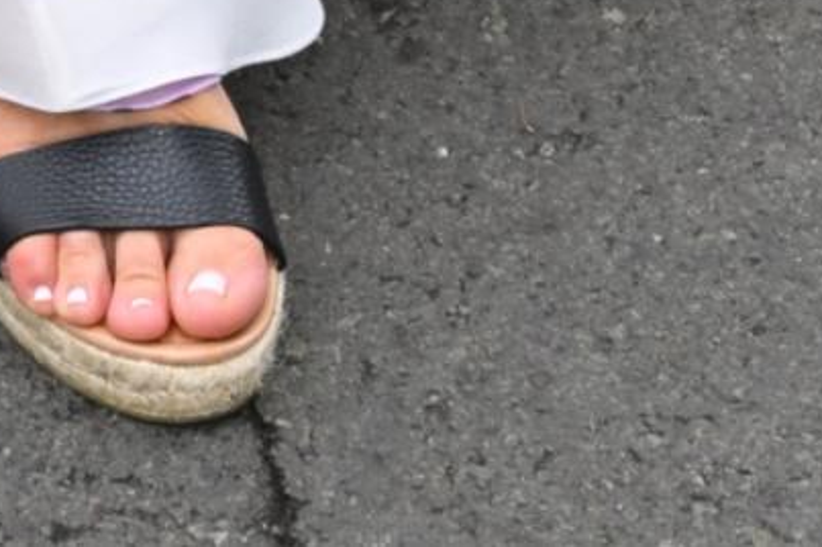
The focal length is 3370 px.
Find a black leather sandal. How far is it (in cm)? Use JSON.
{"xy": [125, 203], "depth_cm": 98.9}
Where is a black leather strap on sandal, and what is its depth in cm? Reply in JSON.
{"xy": [119, 186], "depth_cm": 99.1}
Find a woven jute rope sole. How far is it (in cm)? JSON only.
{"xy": [127, 372], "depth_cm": 97.7}
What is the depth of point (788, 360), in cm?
102.1
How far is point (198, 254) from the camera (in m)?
0.981
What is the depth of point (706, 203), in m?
1.058
